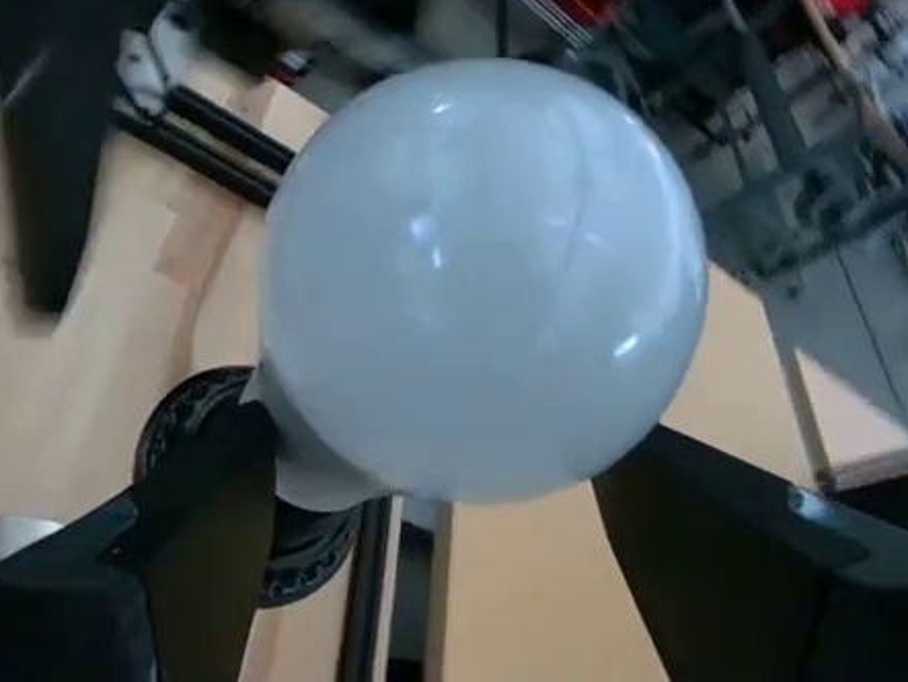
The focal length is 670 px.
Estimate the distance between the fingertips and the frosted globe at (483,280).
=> About 39 millimeters
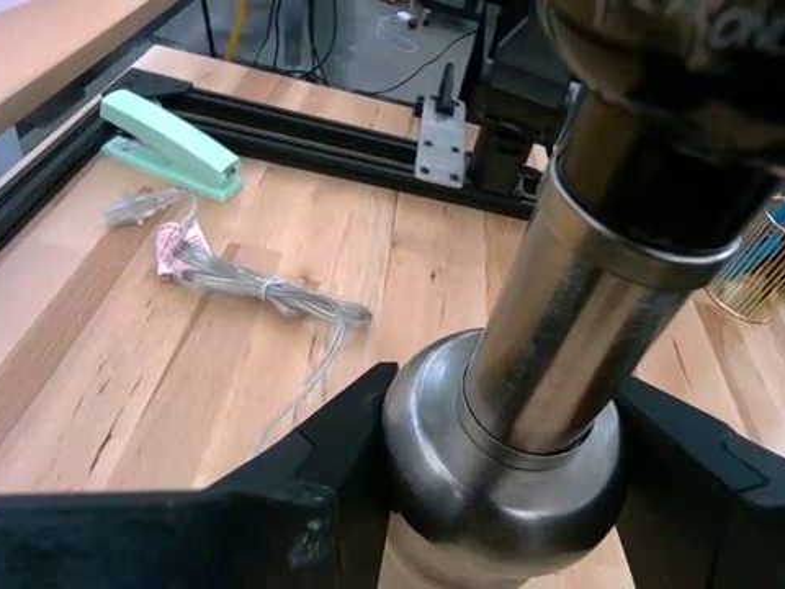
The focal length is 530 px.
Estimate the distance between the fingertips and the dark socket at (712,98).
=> About 77 millimeters
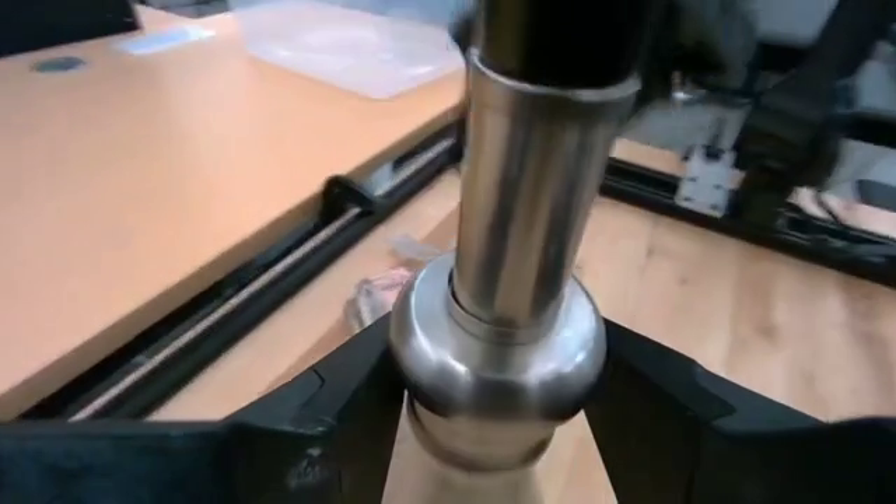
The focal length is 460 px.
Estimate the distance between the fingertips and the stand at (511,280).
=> About 47 millimeters
